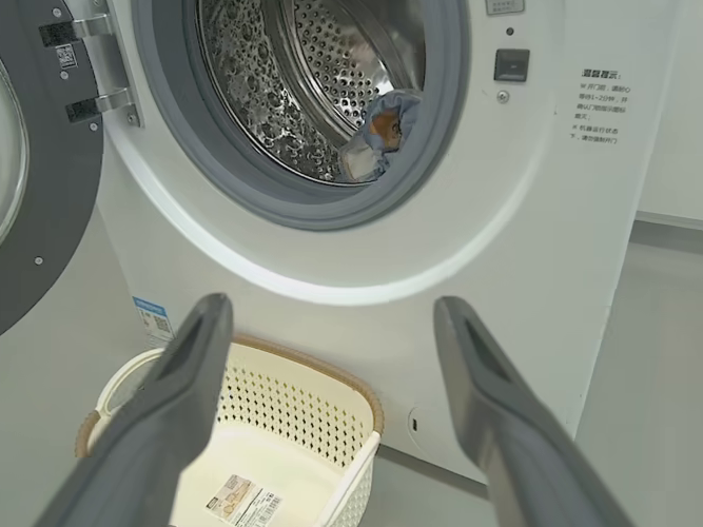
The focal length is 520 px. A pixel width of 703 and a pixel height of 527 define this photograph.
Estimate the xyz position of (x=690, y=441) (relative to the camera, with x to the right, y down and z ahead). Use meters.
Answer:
(0.417, 0.219, 0.656)

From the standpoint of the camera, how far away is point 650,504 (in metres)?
0.582

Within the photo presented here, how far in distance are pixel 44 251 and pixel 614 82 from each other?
0.495 m

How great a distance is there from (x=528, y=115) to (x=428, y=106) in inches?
2.84

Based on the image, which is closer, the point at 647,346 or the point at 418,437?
the point at 418,437

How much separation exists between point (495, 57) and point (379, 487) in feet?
1.532

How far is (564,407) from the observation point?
475mm

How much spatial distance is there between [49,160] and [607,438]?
706 millimetres

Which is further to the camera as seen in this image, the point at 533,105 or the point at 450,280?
the point at 450,280

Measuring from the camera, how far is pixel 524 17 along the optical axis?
1.172 ft

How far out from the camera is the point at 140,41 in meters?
0.497

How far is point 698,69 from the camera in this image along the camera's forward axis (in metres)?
0.833

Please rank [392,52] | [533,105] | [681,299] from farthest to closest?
1. [681,299]
2. [392,52]
3. [533,105]

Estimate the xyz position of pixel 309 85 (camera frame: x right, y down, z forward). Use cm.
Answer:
(-6.1, -24.4, 72.9)

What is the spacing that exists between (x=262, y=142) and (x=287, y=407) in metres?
0.313

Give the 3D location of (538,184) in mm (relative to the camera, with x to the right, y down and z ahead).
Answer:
(131, -57, 388)

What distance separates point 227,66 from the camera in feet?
1.986

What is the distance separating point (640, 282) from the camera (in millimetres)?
948

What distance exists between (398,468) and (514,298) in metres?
0.296

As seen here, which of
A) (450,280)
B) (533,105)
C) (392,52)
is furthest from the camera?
(392,52)

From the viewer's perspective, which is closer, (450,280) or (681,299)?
(450,280)

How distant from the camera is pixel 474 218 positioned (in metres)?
0.437

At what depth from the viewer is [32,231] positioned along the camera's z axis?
1.558 feet
